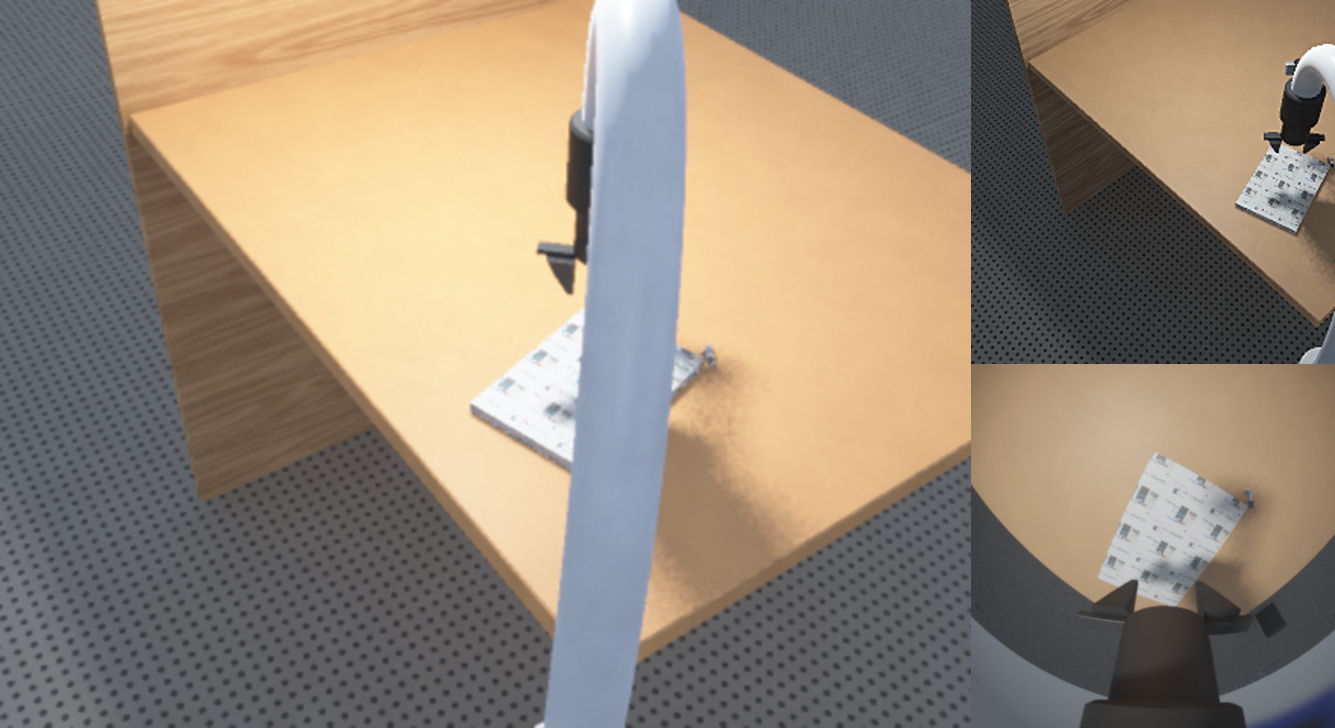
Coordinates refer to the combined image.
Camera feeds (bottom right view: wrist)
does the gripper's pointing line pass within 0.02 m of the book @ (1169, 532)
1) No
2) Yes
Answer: 2
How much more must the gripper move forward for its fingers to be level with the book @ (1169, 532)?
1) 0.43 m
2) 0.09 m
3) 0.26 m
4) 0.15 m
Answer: 2
